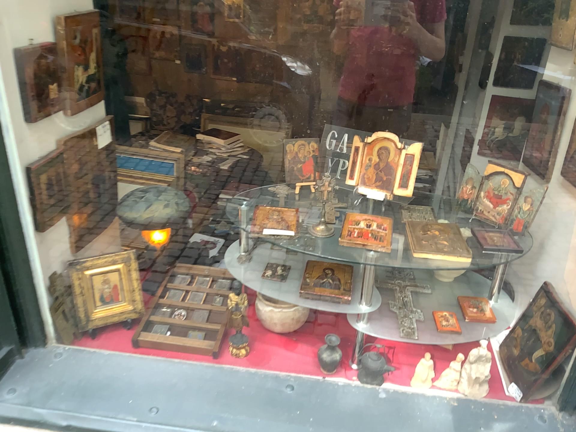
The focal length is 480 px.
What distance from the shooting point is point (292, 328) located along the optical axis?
4.99ft

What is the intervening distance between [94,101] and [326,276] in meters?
0.88

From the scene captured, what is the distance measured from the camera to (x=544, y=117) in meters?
1.03

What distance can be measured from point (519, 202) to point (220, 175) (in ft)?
2.81

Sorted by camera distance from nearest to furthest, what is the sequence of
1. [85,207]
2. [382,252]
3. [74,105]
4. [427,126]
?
[427,126] < [382,252] < [74,105] < [85,207]

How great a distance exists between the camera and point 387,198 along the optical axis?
1.15 meters

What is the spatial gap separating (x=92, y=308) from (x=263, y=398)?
1.97 feet

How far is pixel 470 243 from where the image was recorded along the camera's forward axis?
127cm

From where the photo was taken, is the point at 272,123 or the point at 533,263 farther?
the point at 533,263

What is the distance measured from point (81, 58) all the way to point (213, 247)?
90cm

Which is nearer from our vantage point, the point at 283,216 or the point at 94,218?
the point at 283,216

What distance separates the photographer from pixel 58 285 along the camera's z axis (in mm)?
1411

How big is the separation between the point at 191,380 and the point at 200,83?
79 cm

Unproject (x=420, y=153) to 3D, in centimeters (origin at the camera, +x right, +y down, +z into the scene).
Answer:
(30, -14, 106)

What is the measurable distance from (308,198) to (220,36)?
0.55 metres

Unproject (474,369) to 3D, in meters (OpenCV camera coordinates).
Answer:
(0.54, 0.43, 1.35)

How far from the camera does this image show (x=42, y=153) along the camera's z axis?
4.19 ft

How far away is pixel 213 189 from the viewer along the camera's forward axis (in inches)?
45.1

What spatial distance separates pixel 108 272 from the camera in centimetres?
149

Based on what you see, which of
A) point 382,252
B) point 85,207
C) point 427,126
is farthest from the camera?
point 85,207

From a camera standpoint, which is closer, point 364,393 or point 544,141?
point 544,141

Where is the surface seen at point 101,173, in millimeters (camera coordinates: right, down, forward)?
(-598, -141, 1573)

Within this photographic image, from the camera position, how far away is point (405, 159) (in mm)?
1085
